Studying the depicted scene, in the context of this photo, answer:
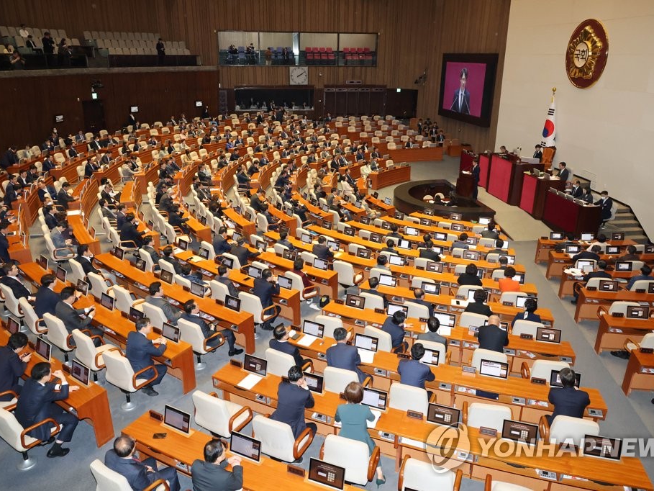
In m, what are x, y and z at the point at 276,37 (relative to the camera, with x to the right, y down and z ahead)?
(-3.54, -14.60, 36.18)

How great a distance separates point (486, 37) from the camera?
2650 cm

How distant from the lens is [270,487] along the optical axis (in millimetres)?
5233

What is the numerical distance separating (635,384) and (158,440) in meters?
7.35

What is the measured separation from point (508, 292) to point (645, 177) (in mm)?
9677

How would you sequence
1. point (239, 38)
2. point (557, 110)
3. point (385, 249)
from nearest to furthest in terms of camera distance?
point (385, 249), point (557, 110), point (239, 38)

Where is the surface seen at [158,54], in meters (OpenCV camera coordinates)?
(-9.68, -10.98, 29.56)

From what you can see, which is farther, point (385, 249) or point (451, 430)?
point (385, 249)

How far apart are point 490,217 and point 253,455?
48.7ft

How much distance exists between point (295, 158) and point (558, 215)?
11.8 meters

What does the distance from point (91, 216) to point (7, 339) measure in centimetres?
960

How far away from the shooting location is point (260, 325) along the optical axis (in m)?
10.3

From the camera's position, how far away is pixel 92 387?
6.85 meters

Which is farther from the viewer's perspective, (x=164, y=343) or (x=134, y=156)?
(x=134, y=156)

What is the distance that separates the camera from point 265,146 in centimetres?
2560

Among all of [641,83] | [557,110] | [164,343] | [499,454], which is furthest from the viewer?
[557,110]

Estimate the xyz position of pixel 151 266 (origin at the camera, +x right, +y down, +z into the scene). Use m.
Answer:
(-3.74, 0.44, 10.95)

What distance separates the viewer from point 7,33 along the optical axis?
23.4 m

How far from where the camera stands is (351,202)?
18.1m

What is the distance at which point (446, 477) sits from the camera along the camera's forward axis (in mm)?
4971

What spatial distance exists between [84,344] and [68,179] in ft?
44.8

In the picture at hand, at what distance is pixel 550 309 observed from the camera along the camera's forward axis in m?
11.5

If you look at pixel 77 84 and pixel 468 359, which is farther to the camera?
pixel 77 84
